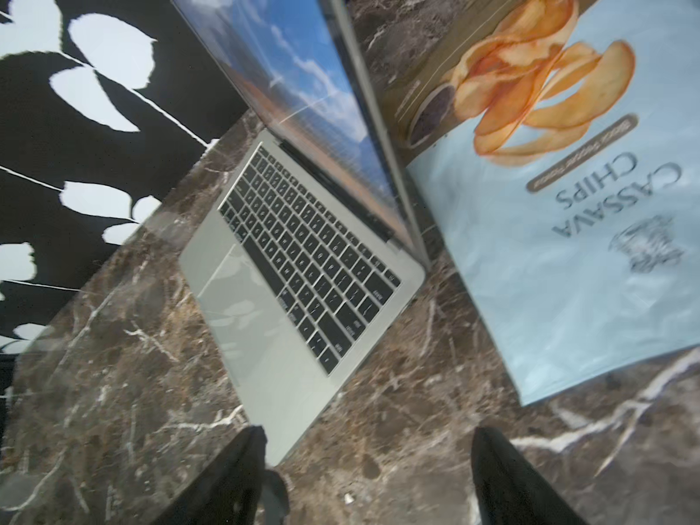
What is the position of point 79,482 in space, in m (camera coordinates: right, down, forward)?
(-0.390, 0.297, 0.438)

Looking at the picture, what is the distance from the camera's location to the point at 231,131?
0.462 meters

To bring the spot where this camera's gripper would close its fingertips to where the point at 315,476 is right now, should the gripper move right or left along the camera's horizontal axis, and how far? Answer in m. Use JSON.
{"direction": "left", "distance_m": 0.034}

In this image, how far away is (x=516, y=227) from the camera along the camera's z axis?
19.4 cm

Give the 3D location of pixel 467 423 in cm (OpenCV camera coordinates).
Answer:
(8.2, 10.5, 19.8)

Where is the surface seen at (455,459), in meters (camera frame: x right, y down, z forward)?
(0.073, 0.127, 0.197)

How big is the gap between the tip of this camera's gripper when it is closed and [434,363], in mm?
141

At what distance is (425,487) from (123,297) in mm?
541

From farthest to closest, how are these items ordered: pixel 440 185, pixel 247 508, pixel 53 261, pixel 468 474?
pixel 53 261 → pixel 440 185 → pixel 468 474 → pixel 247 508

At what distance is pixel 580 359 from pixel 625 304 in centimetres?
3.8

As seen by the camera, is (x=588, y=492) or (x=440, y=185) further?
(x=440, y=185)

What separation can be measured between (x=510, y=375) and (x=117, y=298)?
607 millimetres

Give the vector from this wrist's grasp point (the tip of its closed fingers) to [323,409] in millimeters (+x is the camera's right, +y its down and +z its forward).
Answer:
(-28, 66, 160)

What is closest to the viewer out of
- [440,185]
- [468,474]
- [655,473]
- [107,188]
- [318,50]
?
[318,50]

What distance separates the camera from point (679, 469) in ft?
0.461

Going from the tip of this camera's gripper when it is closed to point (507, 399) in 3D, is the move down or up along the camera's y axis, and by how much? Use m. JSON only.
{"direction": "down", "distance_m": 0.032}

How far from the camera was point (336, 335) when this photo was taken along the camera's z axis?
26.4cm

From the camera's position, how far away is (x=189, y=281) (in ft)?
1.333

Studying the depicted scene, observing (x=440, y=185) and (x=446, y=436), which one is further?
(x=440, y=185)

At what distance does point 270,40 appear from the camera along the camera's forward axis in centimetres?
15.2

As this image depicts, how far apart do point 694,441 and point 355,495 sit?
21.2 cm

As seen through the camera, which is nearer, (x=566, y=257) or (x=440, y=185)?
(x=566, y=257)

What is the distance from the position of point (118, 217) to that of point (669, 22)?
2.313 ft

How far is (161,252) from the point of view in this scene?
0.483 metres

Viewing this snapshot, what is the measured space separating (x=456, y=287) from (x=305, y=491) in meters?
0.207

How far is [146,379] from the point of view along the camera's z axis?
1.354ft

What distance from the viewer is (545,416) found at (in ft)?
0.577
